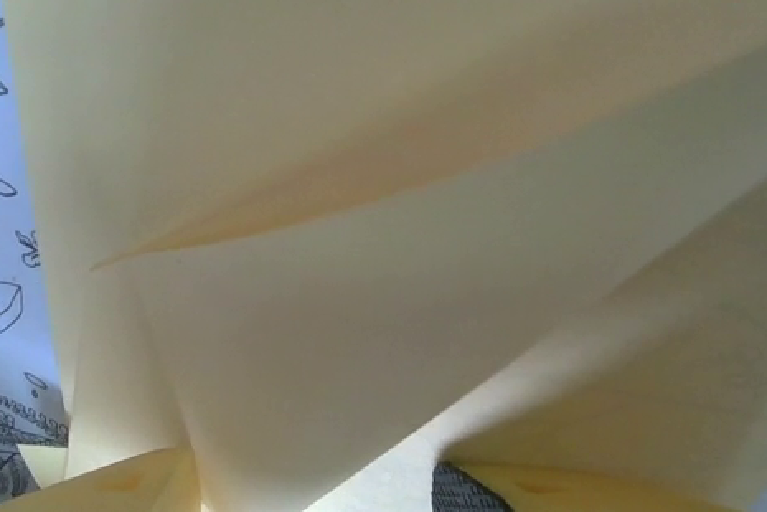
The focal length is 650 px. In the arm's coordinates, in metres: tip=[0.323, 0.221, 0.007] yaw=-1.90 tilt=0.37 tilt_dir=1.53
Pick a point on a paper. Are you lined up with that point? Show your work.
Paper: pixel (403, 91)
Where the gripper would land: (339, 470)
Offset right in the picture ≈ 0.007 m
Offset up in the picture ≈ 0.058 m
Picture right, in the arm's axes = (cos(yaw), sin(yaw)) = (cos(-1.90), sin(-1.90)) = (-0.323, -0.946)
Picture up, in the arm's axes = (-sin(yaw), cos(yaw)) = (0.946, -0.323)
Move = offset right · picture right + offset up · picture up = 0.007 · (-0.323, -0.946) + 0.058 · (0.946, -0.323) = (0.053, -0.025) m
New position = tip + move = (0.323, 0.221) + (0.053, -0.025) = (0.376, 0.196) m
Length of the move = √(0.053² + (-0.025)²) = 0.059 m
Lined up (within 0.02 m)? 0.059 ≥ 0.02, so no
